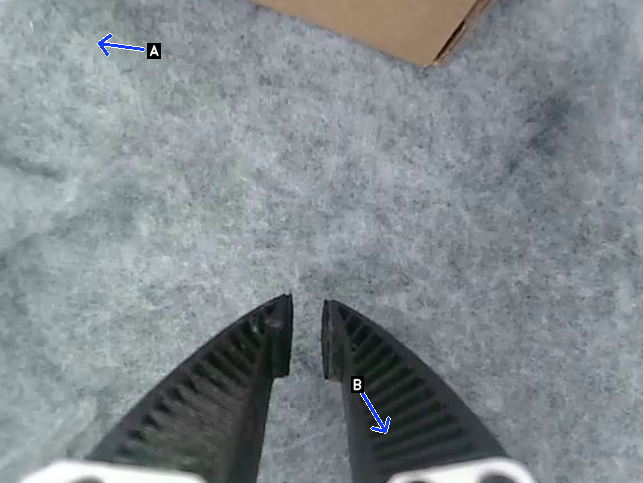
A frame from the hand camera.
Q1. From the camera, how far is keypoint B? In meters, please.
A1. It's about 0.088 metres away.

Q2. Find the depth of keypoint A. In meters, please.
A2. That's 0.143 metres.

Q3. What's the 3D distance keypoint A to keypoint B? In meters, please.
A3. That's roughly 0.126 metres.

